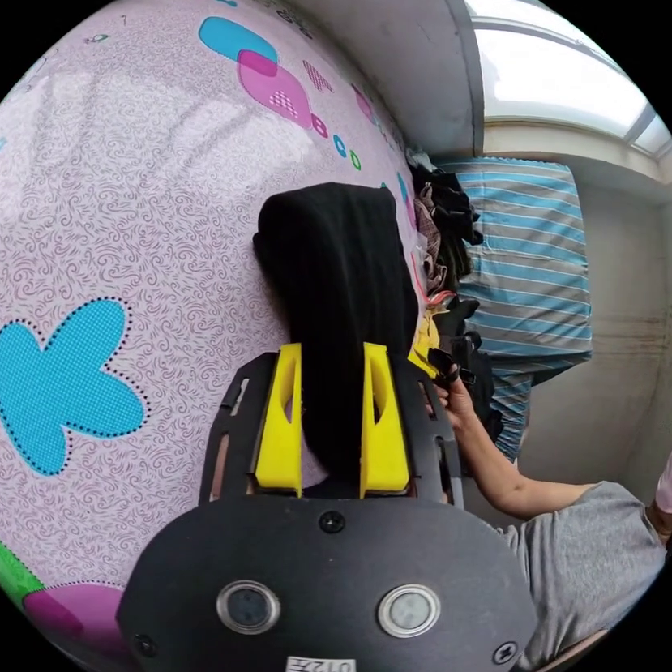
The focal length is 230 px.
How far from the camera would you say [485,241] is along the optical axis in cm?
129.1

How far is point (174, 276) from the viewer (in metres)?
0.15

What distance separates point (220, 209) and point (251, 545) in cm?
23.5

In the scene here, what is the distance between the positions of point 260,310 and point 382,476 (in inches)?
7.86

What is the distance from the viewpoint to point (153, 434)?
12.6 centimetres

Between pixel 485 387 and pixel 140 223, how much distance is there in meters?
1.66

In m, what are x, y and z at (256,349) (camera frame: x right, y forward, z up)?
(-0.080, 0.220, -0.013)

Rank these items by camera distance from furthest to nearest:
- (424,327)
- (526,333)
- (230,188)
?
(526,333)
(424,327)
(230,188)

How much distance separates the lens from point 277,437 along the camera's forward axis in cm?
7.2

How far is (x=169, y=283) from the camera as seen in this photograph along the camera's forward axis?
14.3cm

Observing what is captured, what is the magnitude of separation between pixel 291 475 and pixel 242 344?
166mm

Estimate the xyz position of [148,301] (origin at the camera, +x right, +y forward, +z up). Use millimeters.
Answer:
(-133, 130, 27)

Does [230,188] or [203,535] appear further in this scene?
[230,188]

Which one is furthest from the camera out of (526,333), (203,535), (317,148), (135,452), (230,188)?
(526,333)

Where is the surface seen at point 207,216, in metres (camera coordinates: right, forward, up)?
(-0.111, 0.167, 0.107)

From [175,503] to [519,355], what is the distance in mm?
1905

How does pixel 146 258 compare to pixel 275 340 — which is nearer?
pixel 146 258

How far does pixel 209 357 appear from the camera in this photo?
0.17 metres

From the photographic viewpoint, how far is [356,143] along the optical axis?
462mm

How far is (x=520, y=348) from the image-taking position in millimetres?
1317

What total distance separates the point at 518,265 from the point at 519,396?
3.422 feet

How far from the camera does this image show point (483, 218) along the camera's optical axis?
1278 millimetres

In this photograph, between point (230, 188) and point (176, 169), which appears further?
point (230, 188)
